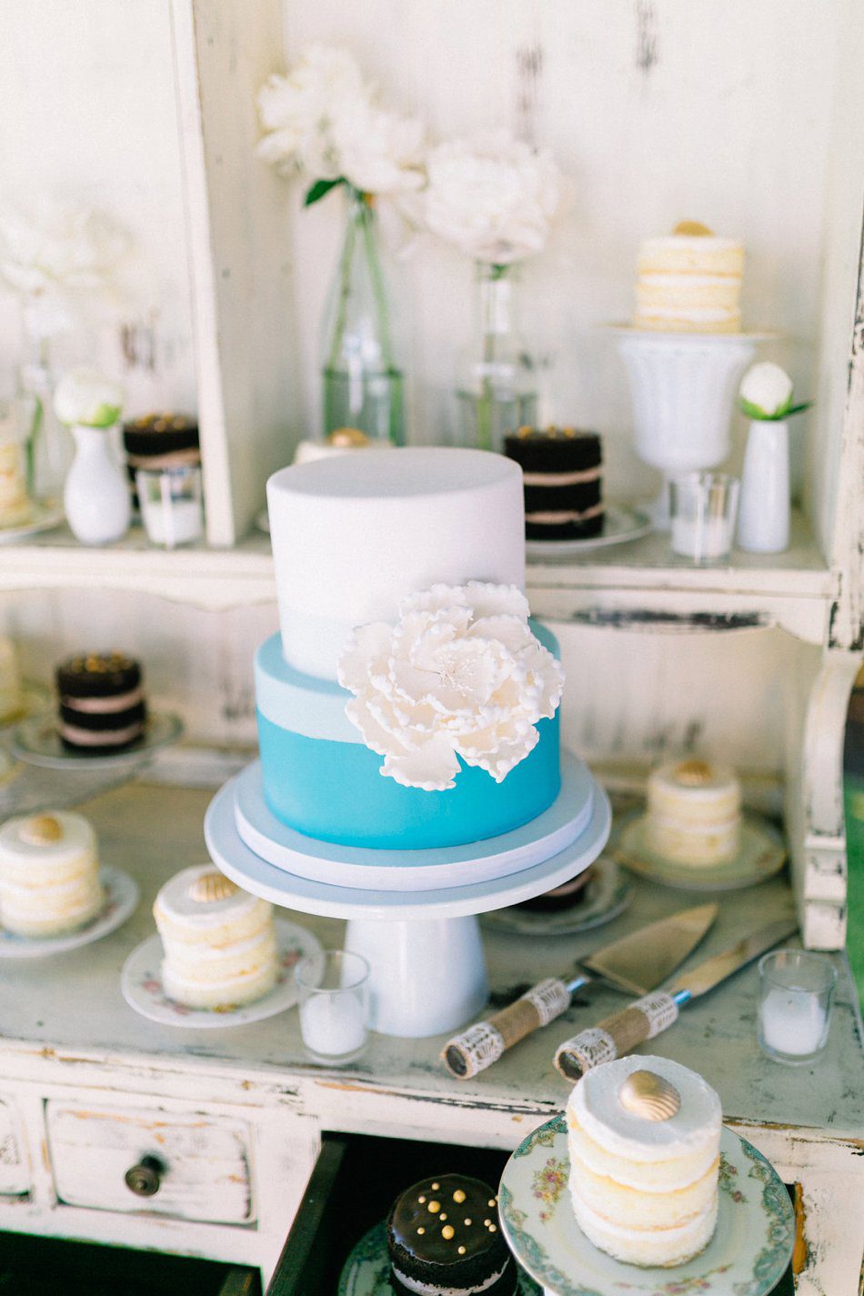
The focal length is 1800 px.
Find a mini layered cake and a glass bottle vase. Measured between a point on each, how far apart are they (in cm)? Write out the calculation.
Mini layered cake: pixel (646, 1159), depth ≈ 96.6 cm
Glass bottle vase: pixel (362, 335), depth ≈ 135.7 cm
Gap in the image plane ≈ 53.7 cm
Depth gap = 135.7 - 96.6 = 39.1 cm
Total distance = √(gap in the image plane² + depth gap²) = √(53.7² + 39.1²) = 66.4 cm
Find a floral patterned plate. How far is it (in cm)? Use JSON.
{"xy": [211, 1019], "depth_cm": 120.1}
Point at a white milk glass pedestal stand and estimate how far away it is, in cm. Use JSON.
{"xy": [411, 893], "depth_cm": 106.4}
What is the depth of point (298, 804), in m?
1.11
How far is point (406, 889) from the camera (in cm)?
106.6
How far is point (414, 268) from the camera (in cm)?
138.3
